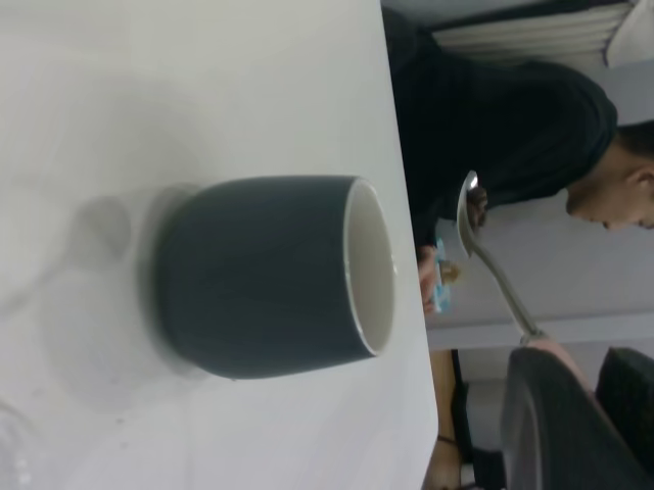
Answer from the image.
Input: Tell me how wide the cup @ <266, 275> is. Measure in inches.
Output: 4.3 inches
